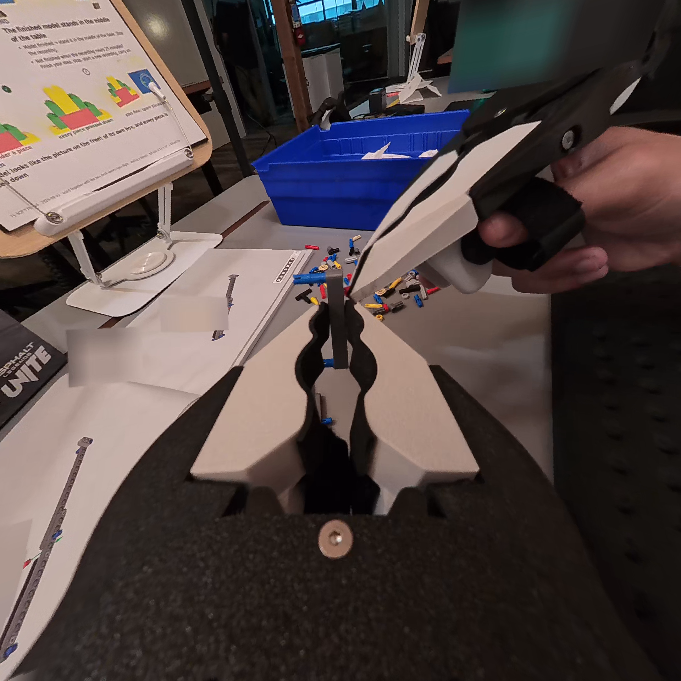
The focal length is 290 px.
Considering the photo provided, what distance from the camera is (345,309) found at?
0.446 ft

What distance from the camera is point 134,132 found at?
0.363 metres

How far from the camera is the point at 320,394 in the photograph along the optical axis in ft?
0.840

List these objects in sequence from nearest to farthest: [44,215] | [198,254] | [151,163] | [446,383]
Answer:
[446,383] → [44,215] → [151,163] → [198,254]

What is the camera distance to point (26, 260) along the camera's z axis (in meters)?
2.184

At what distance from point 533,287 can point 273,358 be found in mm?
173

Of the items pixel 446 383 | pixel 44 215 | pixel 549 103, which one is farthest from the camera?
pixel 44 215

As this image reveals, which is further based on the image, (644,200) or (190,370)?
(190,370)

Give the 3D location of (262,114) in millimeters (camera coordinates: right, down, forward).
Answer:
(-1290, -3736, 4713)

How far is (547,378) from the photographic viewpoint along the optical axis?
0.757ft

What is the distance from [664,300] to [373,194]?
1.049ft

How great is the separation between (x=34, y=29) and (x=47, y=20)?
0.069ft

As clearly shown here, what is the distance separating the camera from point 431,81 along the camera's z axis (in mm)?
1249

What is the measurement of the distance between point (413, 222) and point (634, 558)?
0.633 feet

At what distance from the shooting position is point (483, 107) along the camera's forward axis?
16.1cm

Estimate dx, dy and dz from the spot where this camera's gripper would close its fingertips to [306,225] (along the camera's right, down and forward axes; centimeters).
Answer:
(-5.7, -18.2, 33.7)

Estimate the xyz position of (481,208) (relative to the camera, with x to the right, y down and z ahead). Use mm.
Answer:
(58, -54, 117)

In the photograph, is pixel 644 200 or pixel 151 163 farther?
pixel 151 163

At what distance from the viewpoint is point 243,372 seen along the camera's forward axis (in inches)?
3.64

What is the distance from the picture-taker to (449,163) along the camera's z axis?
14.9 cm

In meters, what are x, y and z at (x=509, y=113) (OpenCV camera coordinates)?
(0.078, -0.104, 0.131)

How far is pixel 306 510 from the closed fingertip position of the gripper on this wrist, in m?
0.137

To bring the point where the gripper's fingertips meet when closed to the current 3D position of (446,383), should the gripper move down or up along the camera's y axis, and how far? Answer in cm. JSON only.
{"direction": "down", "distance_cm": 2.8}

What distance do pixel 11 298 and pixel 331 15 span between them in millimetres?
6440

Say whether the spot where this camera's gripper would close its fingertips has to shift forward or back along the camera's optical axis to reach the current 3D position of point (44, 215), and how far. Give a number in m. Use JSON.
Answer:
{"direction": "forward", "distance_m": 0.134}

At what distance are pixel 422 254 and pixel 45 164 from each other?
1.360ft

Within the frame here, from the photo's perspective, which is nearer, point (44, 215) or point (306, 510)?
point (306, 510)
